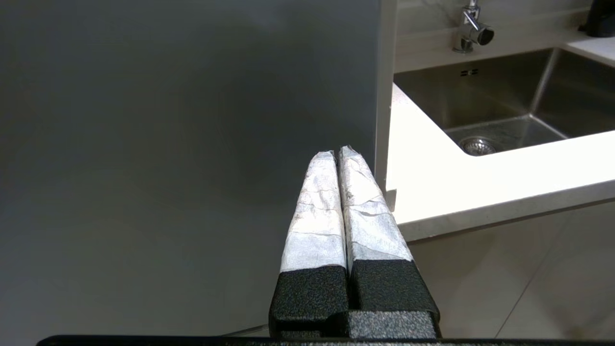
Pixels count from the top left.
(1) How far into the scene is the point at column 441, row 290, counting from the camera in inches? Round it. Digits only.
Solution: 22
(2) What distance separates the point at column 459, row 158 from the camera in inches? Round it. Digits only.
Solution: 19
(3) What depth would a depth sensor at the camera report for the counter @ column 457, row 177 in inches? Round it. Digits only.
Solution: 18
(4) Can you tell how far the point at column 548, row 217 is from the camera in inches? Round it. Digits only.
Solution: 19
